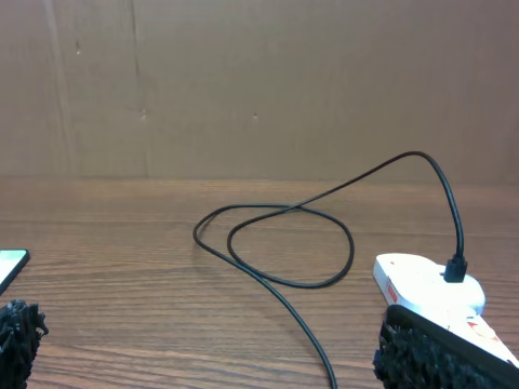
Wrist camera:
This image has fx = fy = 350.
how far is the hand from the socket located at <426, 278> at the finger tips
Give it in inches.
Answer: 11.3 in.
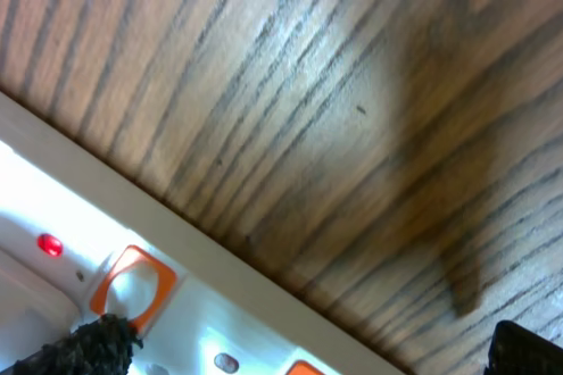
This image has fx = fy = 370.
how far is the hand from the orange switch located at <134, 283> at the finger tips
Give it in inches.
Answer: 1.9 in.
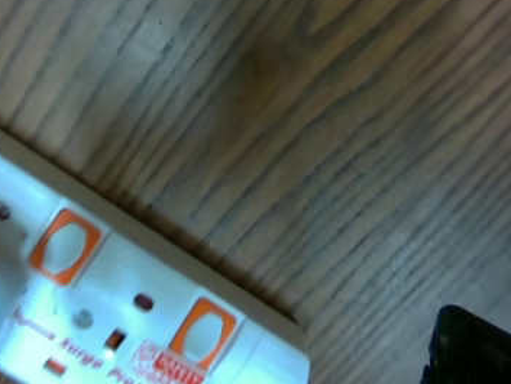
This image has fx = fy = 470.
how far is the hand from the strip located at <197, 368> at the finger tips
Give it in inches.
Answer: 2.8 in.
